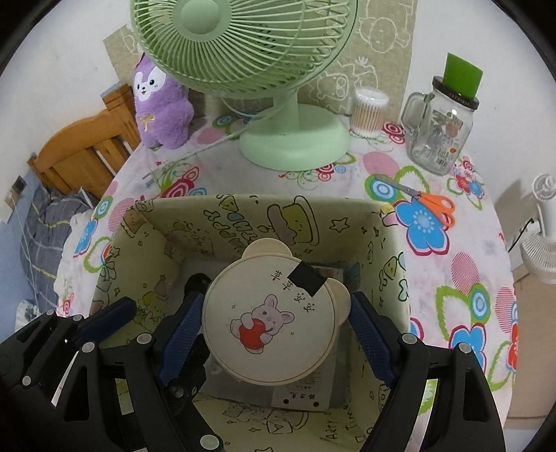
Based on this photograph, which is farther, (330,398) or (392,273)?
(330,398)

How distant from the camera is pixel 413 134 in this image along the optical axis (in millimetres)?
248

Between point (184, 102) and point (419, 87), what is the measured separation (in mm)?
421

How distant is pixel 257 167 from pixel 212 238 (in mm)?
157

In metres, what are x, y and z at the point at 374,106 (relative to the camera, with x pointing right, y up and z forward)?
(0.143, 0.194, 0.248)

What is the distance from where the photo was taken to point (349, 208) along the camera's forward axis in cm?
12.4

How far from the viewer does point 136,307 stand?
12.4cm

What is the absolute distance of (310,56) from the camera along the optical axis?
123 millimetres

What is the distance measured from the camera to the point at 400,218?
22.3 centimetres

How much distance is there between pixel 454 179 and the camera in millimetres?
247

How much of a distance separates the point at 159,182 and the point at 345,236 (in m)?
0.295

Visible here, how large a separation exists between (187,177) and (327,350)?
0.295 metres

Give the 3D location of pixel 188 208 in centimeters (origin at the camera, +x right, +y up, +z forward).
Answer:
(-6.1, 2.0, 13.9)

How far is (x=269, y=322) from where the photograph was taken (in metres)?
0.105

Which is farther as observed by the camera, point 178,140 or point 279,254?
point 178,140

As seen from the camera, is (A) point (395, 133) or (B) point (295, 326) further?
(A) point (395, 133)

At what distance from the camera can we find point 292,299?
110 mm

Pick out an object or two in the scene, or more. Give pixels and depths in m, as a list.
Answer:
- round bear-eared case (274, 323): 0.105 m
- fabric box (378, 239): 0.124 m
- green fan (263, 70): 0.135 m
